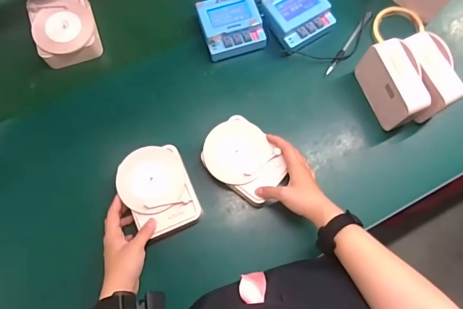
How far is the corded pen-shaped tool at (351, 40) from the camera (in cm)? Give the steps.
Edges: (372, 11), (325, 75)
Real span parallel to the image plane ≈ 14.6 cm
Span in the image = √((372 − 325)² + (75 − 11)²) = 79 px
Focal length ≈ 370 px
Depth = focal length × real span ÷ span in the image = 370 × 14.6 ÷ 79 = 68.4 cm
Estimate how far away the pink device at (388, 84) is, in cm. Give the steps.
Edges: (371, 45), (411, 119)
Real span parallel to the image plane ≈ 14.0 cm
Span in the image = √((411 − 371)² + (119 − 45)²) = 84 px
Depth = focal length × real span ÷ span in the image = 370 × 14.0 ÷ 84 = 61.7 cm
